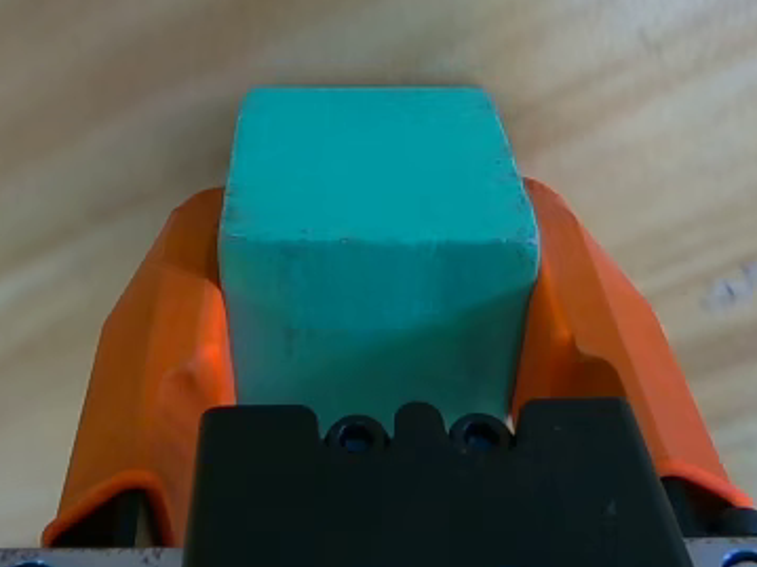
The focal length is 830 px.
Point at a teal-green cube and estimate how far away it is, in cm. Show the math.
Pixel: (378, 222)
Opposite edges: (220, 258), (538, 258)
Size in pixels = 538 - 220 = 318 px
Actual size ≈ 4.1 cm
Depth = focal length * actual size / size in pixels = 830 * 4.1 / 318 = 10.7 cm
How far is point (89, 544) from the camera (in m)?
0.083
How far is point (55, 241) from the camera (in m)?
0.166
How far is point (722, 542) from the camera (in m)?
0.074
